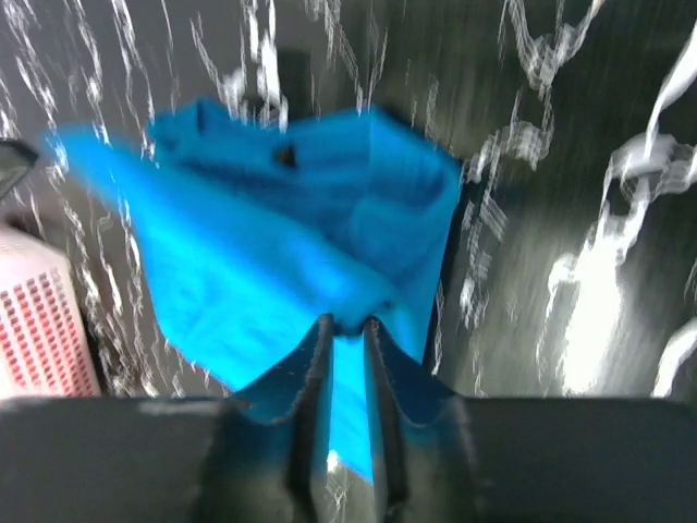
the blue cloth at (340, 220) forward offset from the gripper tips along the tool axis: 8.0 centimeters
the blue cloth at (340, 220) sideways correction: left 0.4 centimeters
